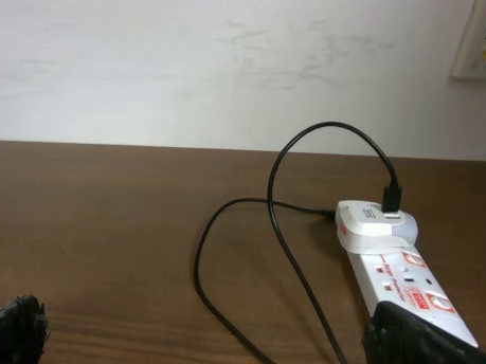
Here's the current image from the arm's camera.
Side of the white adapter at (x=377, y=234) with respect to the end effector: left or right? right
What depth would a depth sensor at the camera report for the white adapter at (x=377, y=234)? 32.9 centimeters
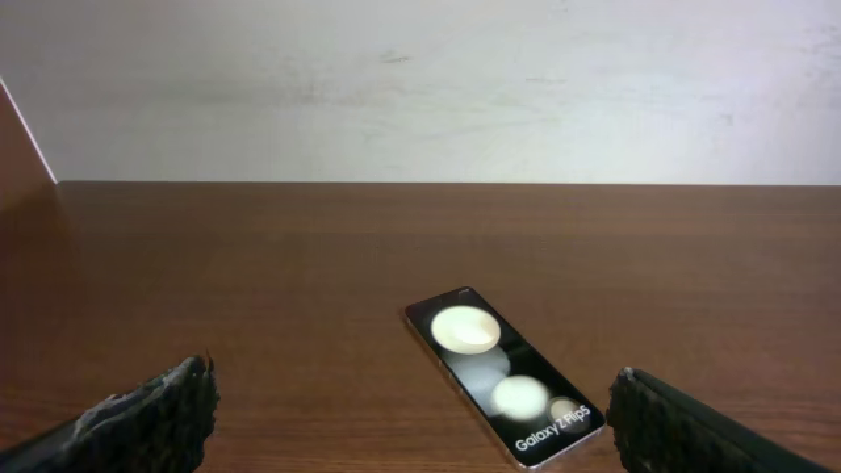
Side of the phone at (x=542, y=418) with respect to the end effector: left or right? right
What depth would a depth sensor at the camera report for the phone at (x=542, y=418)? 28.2 centimeters
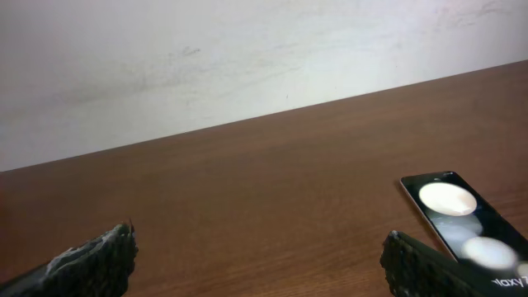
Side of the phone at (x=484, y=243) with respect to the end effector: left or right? right
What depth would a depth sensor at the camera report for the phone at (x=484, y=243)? 25.6 centimeters
